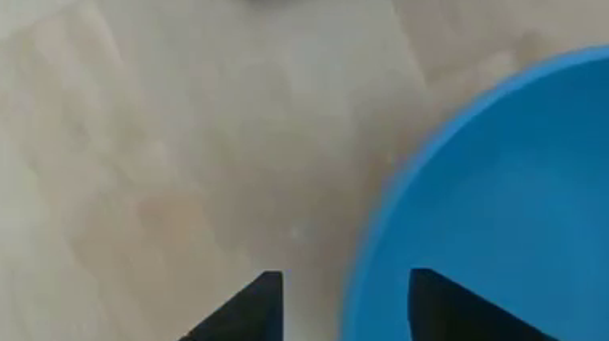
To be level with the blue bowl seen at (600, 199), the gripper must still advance 3.1 in.
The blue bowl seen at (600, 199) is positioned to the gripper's right.
